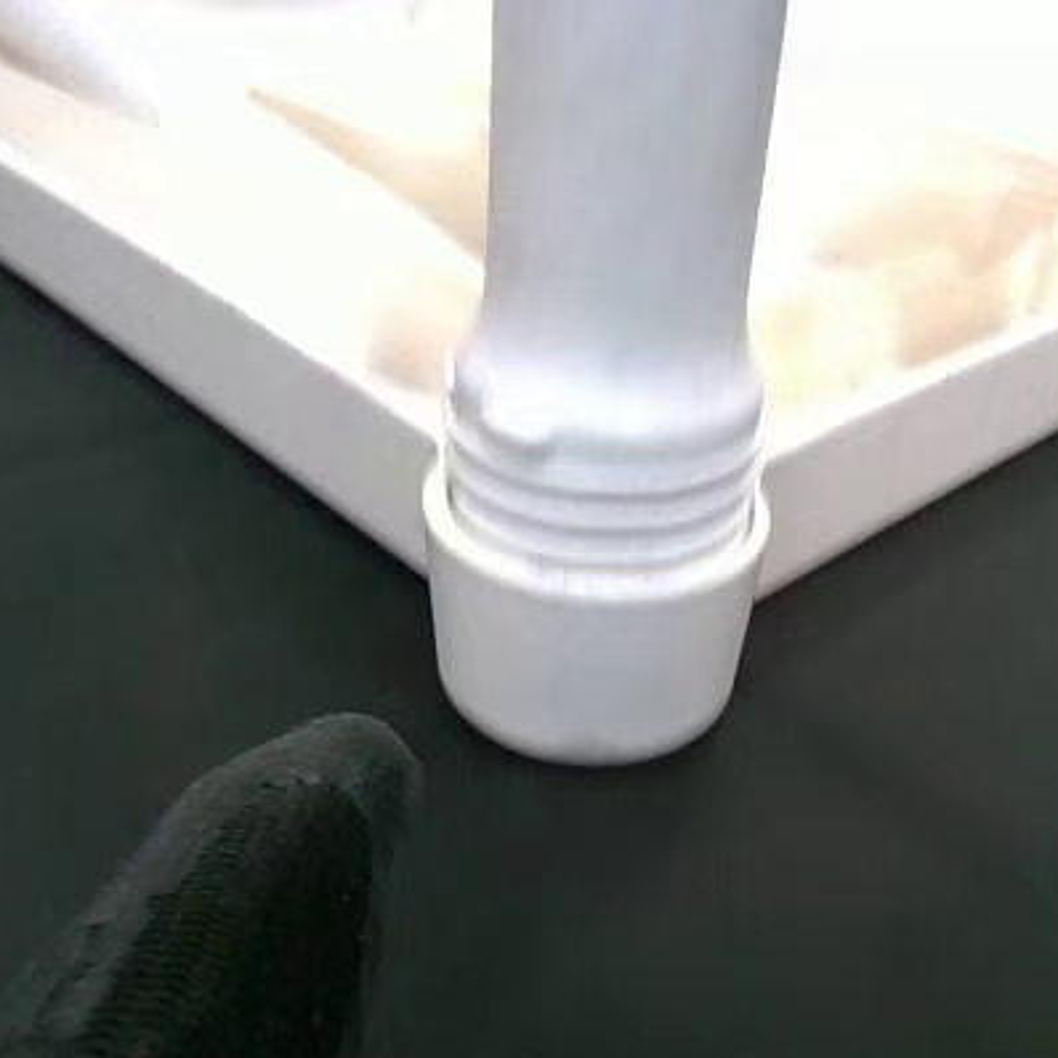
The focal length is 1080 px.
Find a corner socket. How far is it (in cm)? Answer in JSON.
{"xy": [602, 626], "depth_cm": 15.1}
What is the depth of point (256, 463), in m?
0.24
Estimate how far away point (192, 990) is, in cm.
6.2
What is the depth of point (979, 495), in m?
0.26
